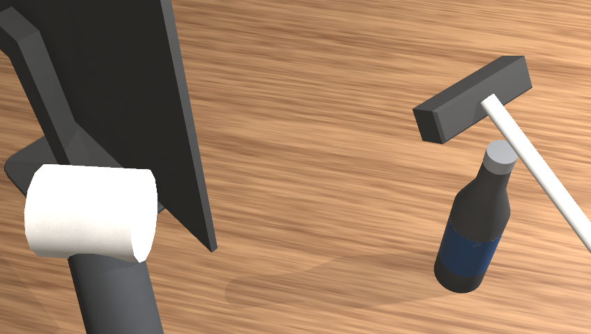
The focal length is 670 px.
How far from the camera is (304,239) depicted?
853 mm

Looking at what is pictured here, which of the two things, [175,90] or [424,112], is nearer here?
[424,112]

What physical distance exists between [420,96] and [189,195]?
0.498 m

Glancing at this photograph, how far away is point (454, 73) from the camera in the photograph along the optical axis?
1.041 m

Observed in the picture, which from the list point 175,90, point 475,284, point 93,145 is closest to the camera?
point 175,90

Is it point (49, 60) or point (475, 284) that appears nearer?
point (49, 60)

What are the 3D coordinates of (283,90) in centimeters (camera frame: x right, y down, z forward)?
(-1.9, -11.8, 102.1)

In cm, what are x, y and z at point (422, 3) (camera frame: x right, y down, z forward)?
(21.9, -28.3, 115.0)

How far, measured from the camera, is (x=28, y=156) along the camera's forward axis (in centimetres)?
93.0

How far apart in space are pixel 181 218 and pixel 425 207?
34.7 cm

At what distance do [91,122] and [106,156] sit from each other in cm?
19.1

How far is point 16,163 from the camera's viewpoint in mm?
921

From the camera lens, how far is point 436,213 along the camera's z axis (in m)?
0.877

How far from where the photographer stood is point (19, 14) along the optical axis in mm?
700

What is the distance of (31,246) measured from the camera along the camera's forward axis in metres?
0.385

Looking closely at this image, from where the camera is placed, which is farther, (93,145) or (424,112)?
(93,145)

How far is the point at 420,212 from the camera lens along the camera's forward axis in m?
0.878

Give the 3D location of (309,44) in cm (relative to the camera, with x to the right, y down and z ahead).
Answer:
(2.2, -19.9, 108.5)

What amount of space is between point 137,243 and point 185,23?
792 mm

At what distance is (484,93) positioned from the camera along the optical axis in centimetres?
45.9

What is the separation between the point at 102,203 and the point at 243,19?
0.799 metres

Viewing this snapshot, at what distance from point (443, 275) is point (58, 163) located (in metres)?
0.517

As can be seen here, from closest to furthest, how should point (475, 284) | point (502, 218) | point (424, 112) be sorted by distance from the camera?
point (424, 112)
point (502, 218)
point (475, 284)
